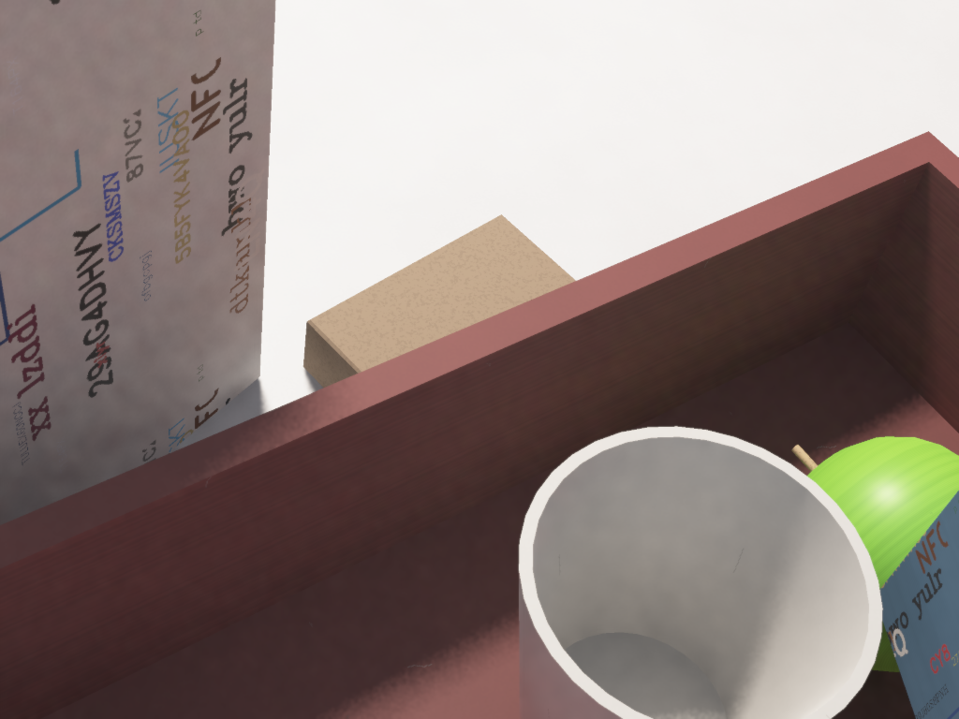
Operator: Work out how far the point at 704,314 is from the camera's viewpoint. Give it in centimetres.
Robot: 42.2 cm.
Operator: Distance of the point at 498,570 from the lens? Give it in centimetres.
Robot: 41.2 cm.
Operator: what is distance of the point at 106,84 to the camera
Give it in centimetres.
Robot: 30.7 cm.
Operator: Could you estimate how far the point at 833,428 is from the camera? Give it in centimetres.
Robot: 46.1 cm.
Operator: distance from camera to the point at 621,358? Give it in centimetres.
Robot: 41.1 cm.
Operator: Tell me the distance between the camera and the point at 893,308. Give it in centimetres.
Robot: 47.1 cm.
